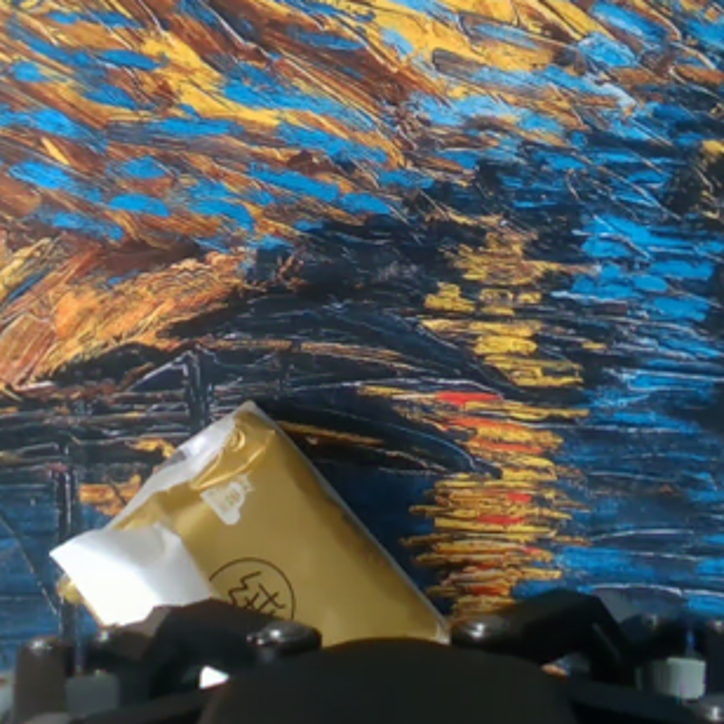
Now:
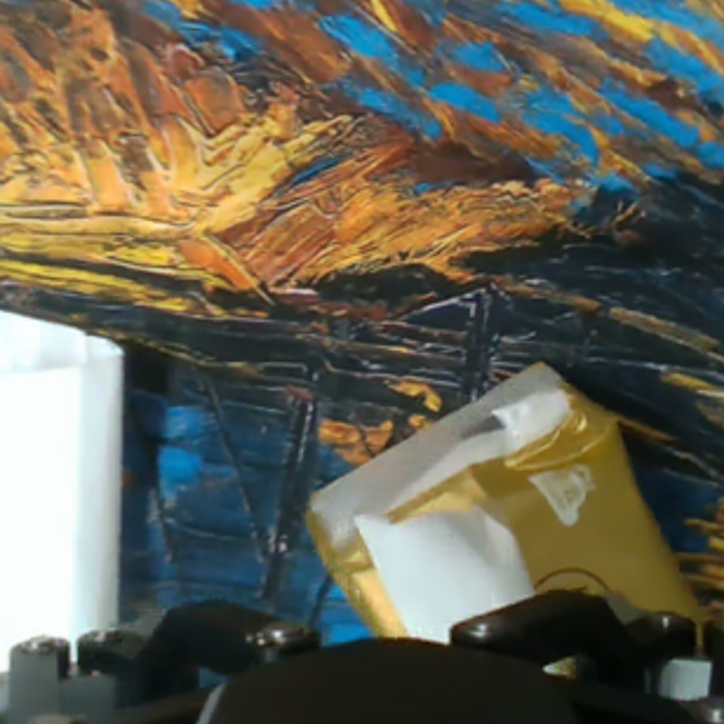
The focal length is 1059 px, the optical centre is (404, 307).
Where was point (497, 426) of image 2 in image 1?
[181, 458]
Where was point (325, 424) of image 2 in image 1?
[83, 488]
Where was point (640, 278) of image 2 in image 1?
[320, 314]
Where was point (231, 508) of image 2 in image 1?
[18, 573]
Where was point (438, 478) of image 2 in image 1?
[131, 509]
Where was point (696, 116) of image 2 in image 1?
[333, 175]
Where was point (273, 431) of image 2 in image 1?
[41, 502]
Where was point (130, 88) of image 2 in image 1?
out of view
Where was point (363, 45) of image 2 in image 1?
[46, 181]
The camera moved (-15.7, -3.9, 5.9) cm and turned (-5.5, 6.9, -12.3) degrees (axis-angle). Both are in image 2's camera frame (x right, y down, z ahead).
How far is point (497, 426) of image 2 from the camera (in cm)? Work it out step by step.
In image 1: (181, 458)
Lens distortion: small
Corrected for the turn = (181, 458) rotated by (5.5, -6.9, 12.3) degrees = (29, 293)
Shift in x = 29 - 497 = -468 px
Pixels from centre = 29 - 404 = -375 px
Depth = (focal length × move right - pixels from centre × move ahead) / shift = (1059 × (-15.7) - (-375) × 5.9) / (-468) = (-16626.3 - (-2212.5)) / (-468) = -14413.8 / (-468) = 30.8 cm
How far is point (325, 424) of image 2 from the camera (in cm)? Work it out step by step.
In image 1: (83, 488)
Lens distortion: small
Corrected for the turn = (83, 488) rotated by (5.5, -6.9, 12.3) degrees = (-80, 303)
Shift in x = -80 - 325 = -405 px
Pixels from centre = -80 - 404 = -484 px
Depth = (focal length × move right - pixels from centre × move ahead) / shift = (1059 × (-15.7) - (-484) × 5.9) / (-405) = (-16626.3 - (-2855.6)) / (-405) = -13770.7 / (-405) = 34.0 cm
